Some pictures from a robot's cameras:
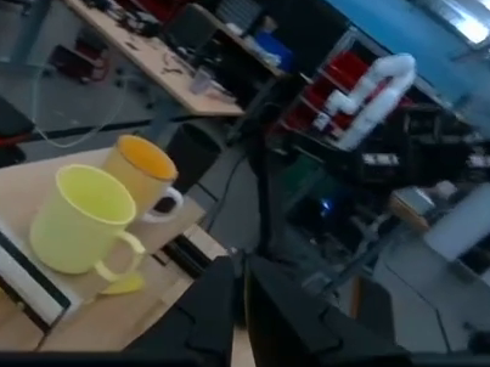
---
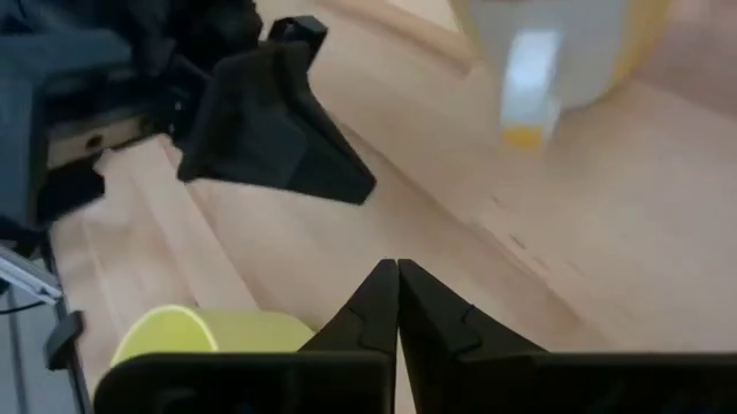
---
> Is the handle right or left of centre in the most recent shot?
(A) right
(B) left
(A) right
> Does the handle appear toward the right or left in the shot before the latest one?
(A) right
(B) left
(B) left
